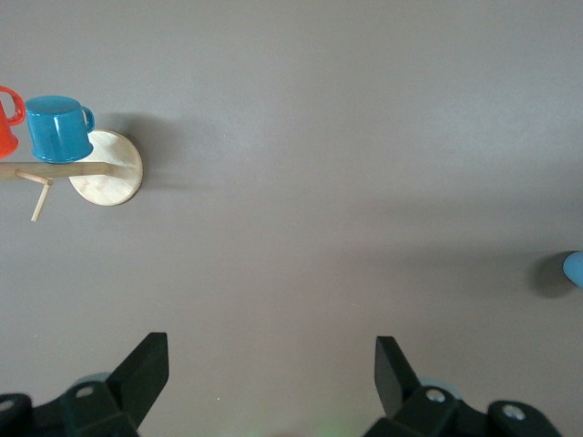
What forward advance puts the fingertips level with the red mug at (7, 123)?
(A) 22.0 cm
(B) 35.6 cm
A
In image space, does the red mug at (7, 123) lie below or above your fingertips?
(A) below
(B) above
B
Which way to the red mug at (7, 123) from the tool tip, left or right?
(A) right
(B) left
B
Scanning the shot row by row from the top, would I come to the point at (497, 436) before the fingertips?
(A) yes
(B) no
B
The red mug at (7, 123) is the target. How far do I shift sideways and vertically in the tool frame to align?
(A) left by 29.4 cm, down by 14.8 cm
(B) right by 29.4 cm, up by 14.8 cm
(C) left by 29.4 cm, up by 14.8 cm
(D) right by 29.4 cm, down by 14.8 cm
C
